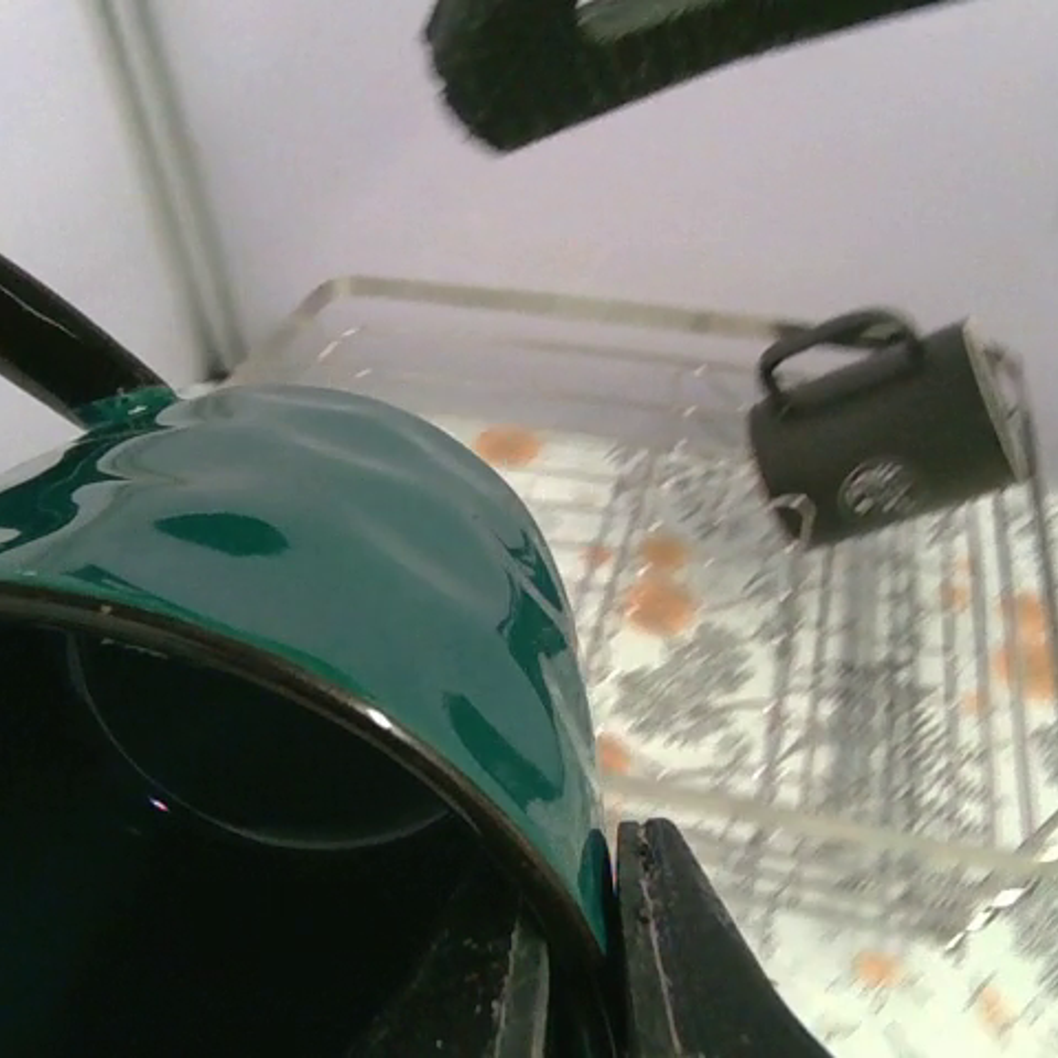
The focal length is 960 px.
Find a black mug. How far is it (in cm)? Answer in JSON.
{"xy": [880, 439], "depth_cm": 44.3}
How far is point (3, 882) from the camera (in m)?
0.135
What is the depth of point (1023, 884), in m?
0.400
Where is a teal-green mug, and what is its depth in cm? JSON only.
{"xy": [102, 732], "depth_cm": 14.8}
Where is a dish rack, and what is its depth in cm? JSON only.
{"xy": [829, 684], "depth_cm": 48.4}
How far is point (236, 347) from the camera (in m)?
0.742
